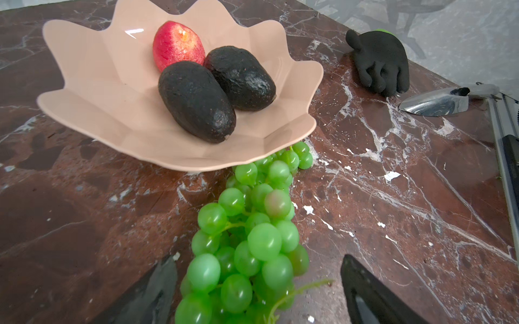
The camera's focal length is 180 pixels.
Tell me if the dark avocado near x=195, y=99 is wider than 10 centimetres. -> no
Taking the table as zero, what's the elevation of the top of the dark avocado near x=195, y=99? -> 6.1 centimetres
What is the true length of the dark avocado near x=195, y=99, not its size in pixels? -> 8.4 centimetres
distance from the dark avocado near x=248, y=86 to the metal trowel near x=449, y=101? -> 39.5 centimetres
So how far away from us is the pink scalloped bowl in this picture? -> 17.0 centimetres
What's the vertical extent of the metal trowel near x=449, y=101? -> 2.6 centimetres
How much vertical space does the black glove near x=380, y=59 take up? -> 3.9 centimetres
